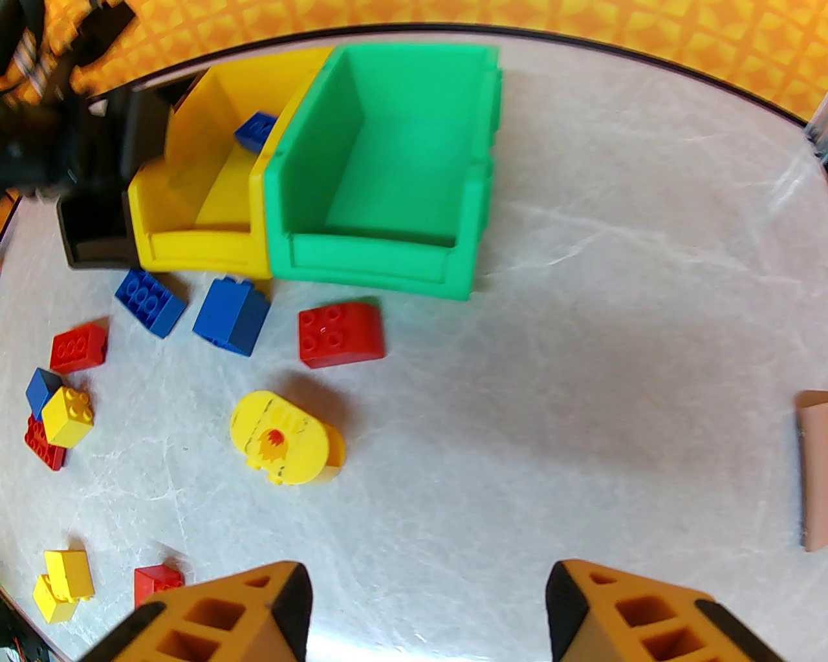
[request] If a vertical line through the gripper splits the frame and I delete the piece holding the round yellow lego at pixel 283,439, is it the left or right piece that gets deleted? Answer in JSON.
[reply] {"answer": "left"}
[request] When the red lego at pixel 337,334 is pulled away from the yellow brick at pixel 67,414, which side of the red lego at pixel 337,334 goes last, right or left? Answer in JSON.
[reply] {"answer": "left"}
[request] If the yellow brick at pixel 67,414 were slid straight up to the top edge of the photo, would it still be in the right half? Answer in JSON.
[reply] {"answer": "no"}
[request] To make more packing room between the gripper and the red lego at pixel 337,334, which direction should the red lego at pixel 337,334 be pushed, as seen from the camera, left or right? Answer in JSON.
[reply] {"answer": "left"}
